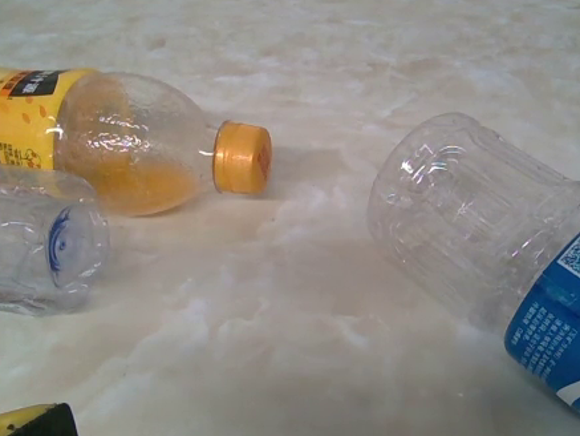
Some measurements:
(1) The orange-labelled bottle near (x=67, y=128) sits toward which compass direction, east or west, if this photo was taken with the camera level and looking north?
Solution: west
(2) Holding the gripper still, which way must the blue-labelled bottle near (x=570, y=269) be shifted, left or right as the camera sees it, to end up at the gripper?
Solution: left
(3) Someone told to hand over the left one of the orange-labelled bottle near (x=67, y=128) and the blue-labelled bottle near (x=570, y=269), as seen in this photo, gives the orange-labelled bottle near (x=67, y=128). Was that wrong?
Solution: no
